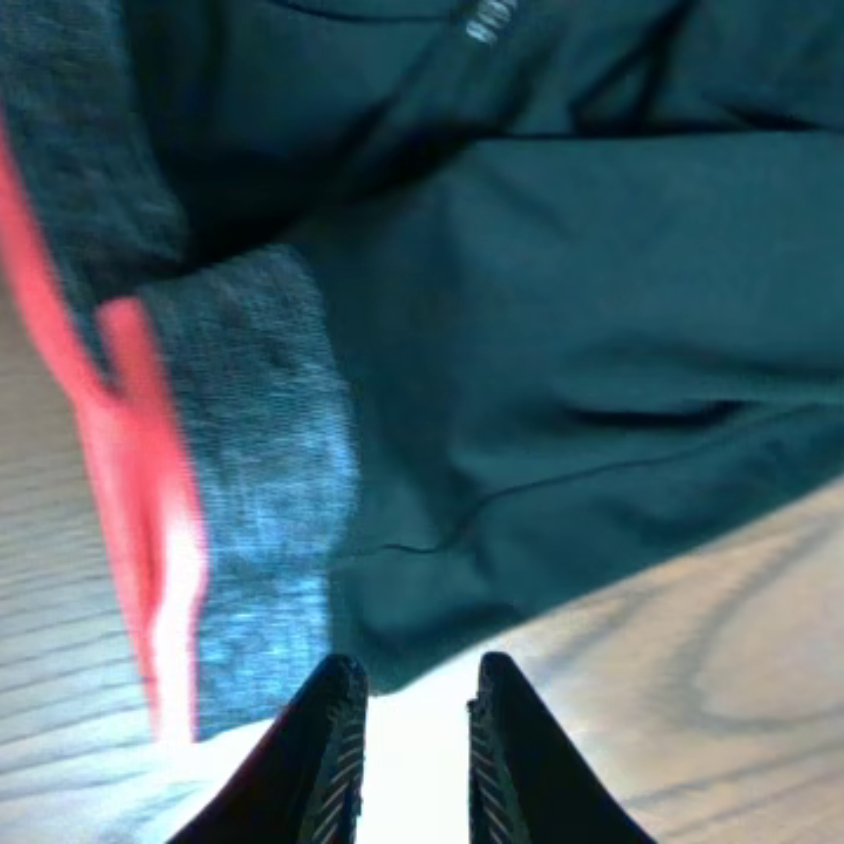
what correction lines the end effector up with the fabric at (575, 261)? horizontal and vertical
(Unit: millimeters) Reply in plain English.
You point straight at the fabric at (575, 261) after moving 56 millimetres to the right and 10 millimetres up.
If we only count the gripper's forward direction, how far is the fabric at (575, 261) from the fingertips? (Unit: millimeters) Reply in plain English.
The forward offset of the fabric at (575, 261) from the gripper's fingertips along the approach axis is 177 millimetres.
